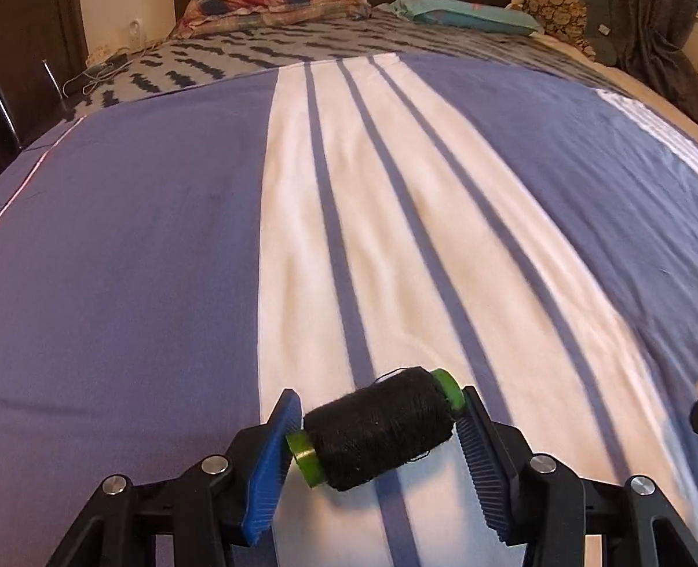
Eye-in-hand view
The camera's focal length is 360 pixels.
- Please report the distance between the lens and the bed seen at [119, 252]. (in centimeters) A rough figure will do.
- 22cm.
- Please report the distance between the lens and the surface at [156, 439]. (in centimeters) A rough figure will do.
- 13cm.
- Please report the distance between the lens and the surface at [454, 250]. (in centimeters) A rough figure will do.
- 21cm.
